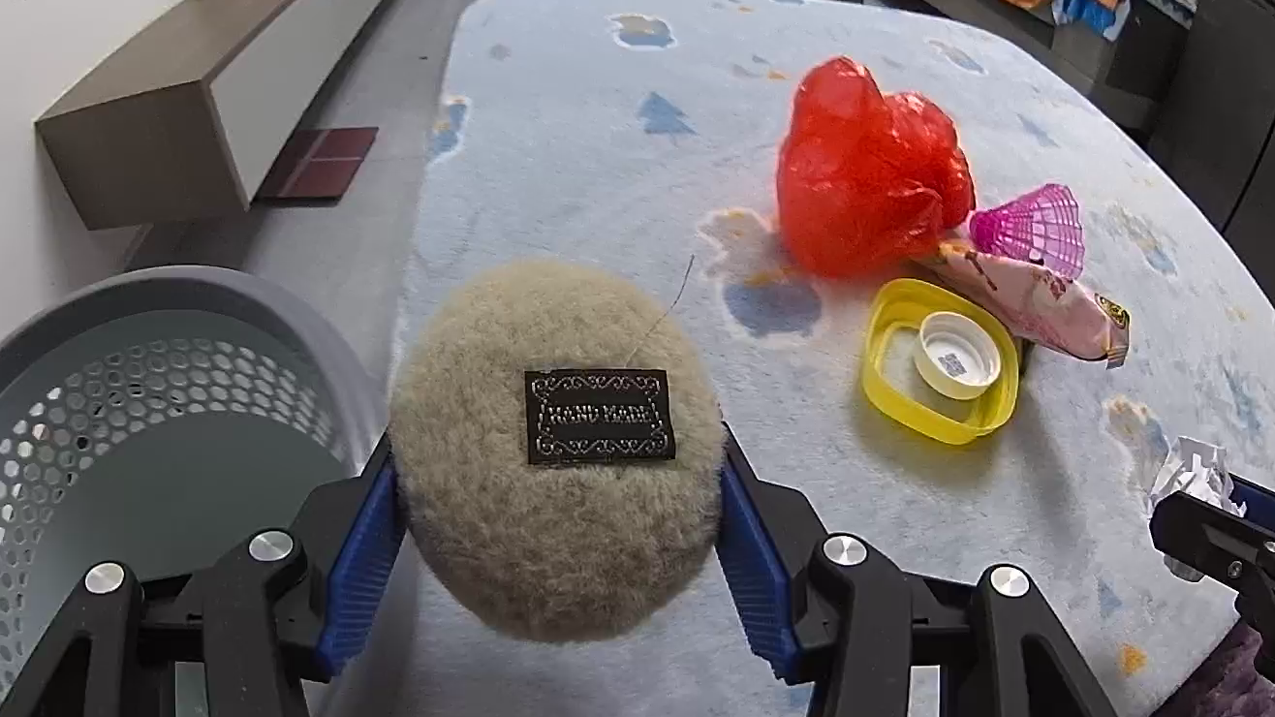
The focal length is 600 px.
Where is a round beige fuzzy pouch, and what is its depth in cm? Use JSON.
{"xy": [559, 449], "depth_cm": 9.2}
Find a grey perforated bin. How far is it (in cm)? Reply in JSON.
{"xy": [104, 468], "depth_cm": 25.5}
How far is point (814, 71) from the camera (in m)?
0.23
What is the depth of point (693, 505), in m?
0.09
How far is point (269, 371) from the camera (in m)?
0.25
